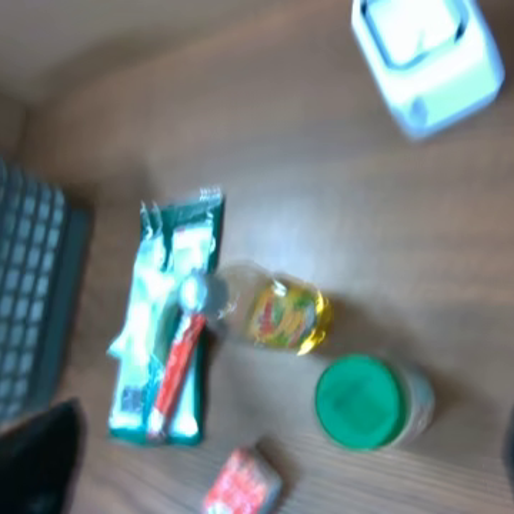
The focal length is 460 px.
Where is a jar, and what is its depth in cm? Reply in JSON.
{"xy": [374, 391], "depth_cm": 31.8}
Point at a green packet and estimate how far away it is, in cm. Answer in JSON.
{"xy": [180, 226], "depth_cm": 58.6}
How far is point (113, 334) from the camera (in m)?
0.619
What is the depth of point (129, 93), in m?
0.753
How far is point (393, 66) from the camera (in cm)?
40.0
